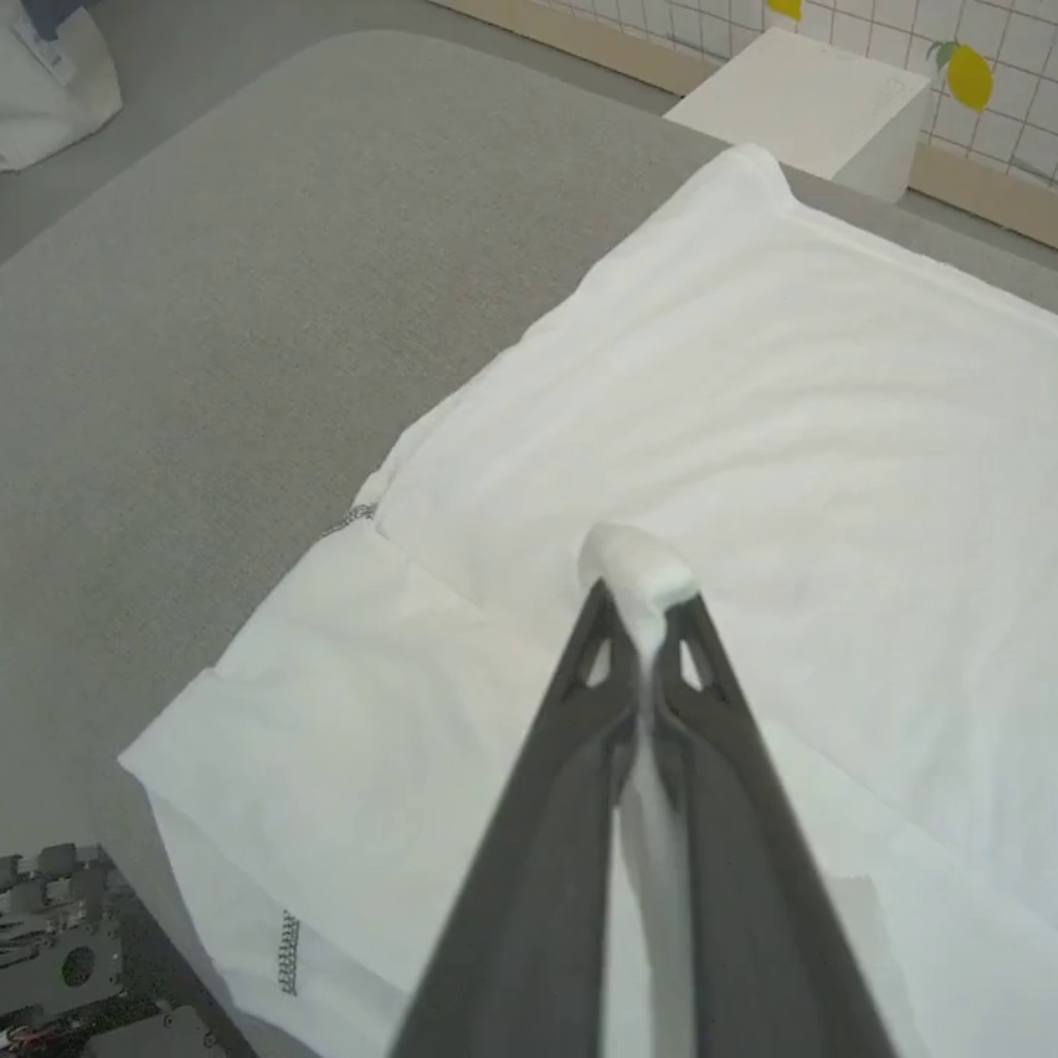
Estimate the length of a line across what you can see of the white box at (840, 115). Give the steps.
Real size: about 24.9 cm
Edges: (718, 71), (915, 142)
Size in pixels = sqrt((915 - 718)^2 + (142 - 71)^2) = 209 px
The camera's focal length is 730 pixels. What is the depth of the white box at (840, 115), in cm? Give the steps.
Depth = focal length * real size / size in pixels = 730 * 24.9 / 209 = 87.0 cm
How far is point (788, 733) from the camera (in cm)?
27.3
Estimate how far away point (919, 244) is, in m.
0.405
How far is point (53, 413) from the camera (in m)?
0.416
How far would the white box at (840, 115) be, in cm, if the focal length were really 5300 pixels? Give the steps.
Depth = focal length * real size / size in pixels = 5300 * 24.9 / 209 = 631.4 cm
